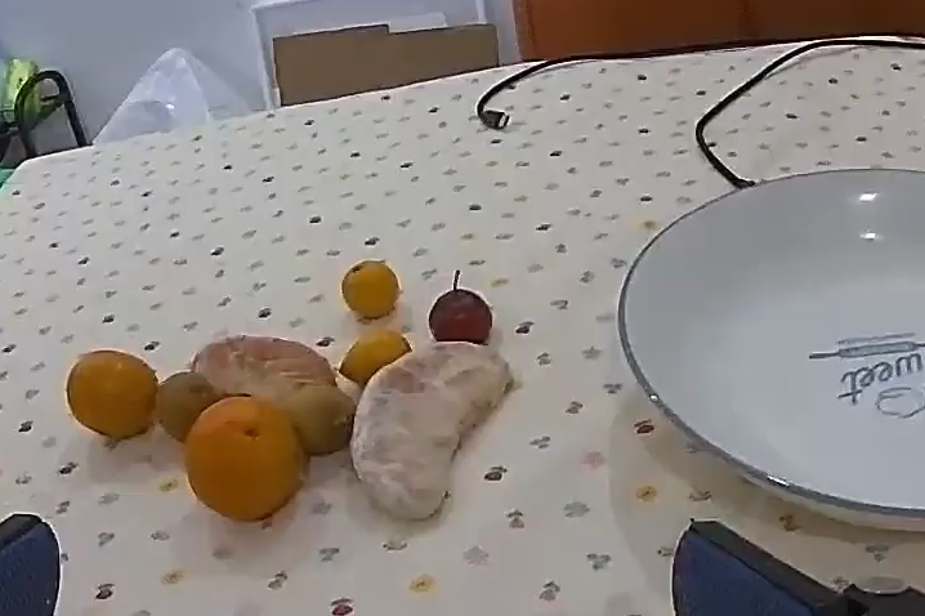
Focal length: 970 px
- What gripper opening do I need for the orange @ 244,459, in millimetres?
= 43
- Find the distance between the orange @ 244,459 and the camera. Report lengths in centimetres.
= 32.5
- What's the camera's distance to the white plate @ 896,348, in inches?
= 12.9
